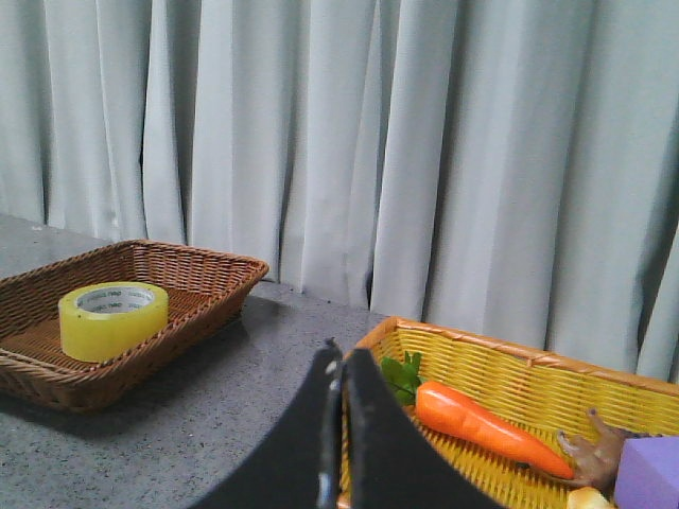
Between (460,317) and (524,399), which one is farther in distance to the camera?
(460,317)

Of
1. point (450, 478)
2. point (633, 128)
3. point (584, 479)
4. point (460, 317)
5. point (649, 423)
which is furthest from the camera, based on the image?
point (460, 317)

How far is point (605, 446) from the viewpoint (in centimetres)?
43.7

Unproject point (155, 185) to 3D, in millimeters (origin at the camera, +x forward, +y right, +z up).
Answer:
(869, -314, 97)

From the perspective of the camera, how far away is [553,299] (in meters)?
0.672

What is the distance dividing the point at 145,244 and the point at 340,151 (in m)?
0.317

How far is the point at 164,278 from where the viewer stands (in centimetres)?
75.2

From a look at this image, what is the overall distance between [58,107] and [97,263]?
388 mm

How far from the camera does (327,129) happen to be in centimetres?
69.7

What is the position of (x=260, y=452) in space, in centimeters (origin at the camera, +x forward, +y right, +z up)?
(7.5, -1.2, -3.0)

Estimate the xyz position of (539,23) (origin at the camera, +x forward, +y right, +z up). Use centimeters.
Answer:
(57.7, 21.5, 24.2)

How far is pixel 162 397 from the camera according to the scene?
0.513 meters

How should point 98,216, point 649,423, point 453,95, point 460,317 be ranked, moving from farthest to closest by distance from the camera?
point 98,216 > point 460,317 > point 453,95 > point 649,423

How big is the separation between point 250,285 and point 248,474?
58.7 cm

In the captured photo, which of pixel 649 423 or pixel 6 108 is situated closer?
pixel 649 423

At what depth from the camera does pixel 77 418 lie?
471 millimetres

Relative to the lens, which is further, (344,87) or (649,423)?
(344,87)

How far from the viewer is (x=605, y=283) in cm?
63.0

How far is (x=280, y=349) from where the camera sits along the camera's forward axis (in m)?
0.626

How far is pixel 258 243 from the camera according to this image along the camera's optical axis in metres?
0.824

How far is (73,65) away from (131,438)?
703 millimetres

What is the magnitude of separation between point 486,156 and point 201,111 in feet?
1.426

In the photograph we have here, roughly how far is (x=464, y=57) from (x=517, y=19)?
0.246 feet
